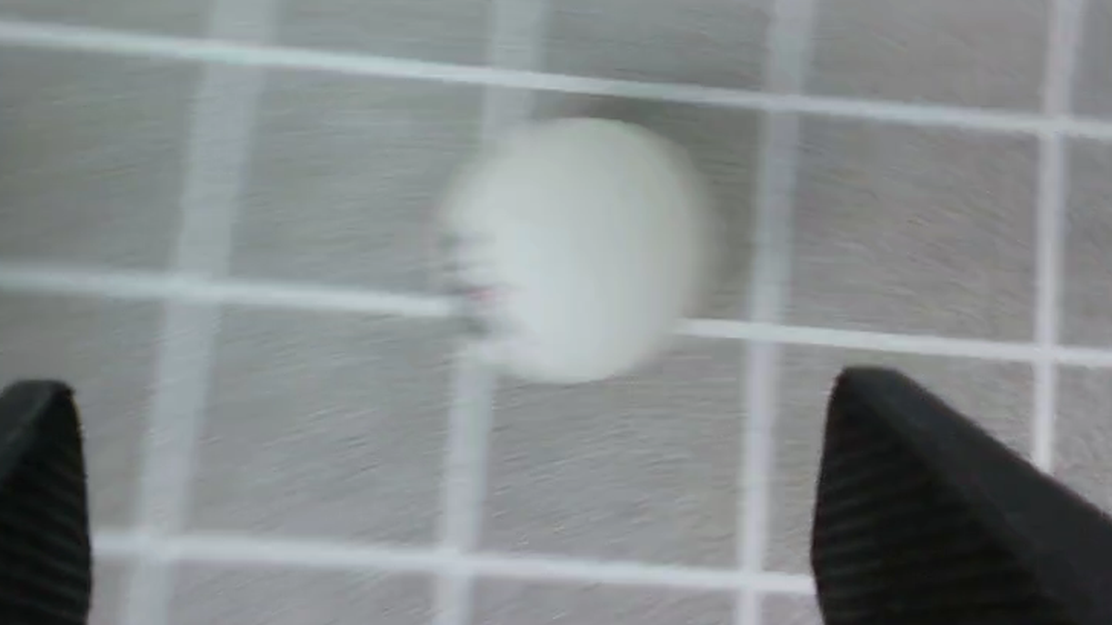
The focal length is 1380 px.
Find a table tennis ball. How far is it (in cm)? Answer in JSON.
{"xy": [576, 217], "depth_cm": 22.8}
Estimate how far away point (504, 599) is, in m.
0.22
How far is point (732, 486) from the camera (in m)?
0.22
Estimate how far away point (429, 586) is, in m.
0.22
